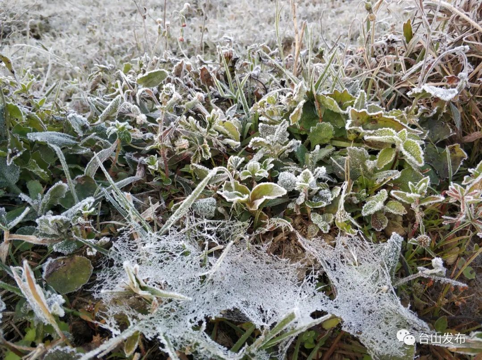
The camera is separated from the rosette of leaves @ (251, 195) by 40 cm.
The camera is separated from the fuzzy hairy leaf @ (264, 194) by 39 cm.
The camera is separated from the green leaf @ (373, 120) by 43 cm.
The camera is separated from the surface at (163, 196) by 45 cm.
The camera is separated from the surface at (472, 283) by 40 cm.
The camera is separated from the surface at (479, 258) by 41 cm.
